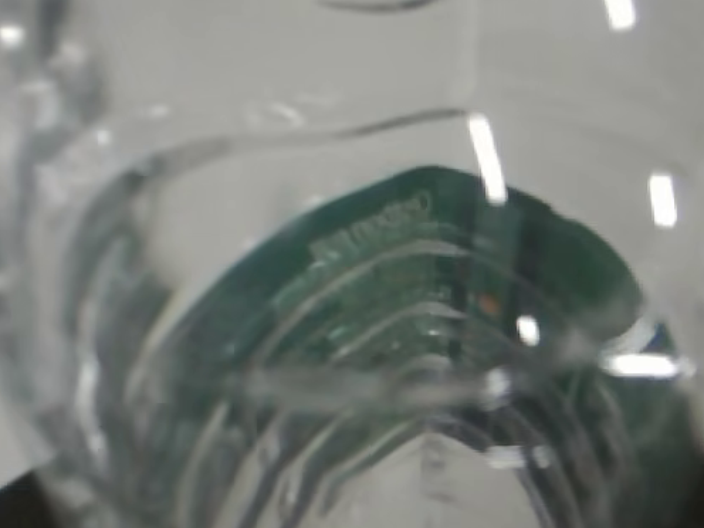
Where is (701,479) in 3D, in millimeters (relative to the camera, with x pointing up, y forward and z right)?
(-23, 76, 38)

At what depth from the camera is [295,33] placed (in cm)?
31.4

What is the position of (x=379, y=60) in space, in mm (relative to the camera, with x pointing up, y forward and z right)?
(94, 315, 13)

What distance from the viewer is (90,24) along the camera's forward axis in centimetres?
31.2

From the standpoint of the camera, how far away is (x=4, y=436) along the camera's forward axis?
1.189ft

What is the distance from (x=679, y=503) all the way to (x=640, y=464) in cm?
1.1

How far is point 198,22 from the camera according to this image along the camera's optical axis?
312 millimetres

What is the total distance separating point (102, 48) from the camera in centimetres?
31.3

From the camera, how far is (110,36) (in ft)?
1.03

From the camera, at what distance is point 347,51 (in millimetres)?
314

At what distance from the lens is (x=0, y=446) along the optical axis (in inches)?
14.25

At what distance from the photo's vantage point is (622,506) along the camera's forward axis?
0.08 m

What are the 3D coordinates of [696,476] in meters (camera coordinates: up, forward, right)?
(-0.023, 0.077, 0.038)
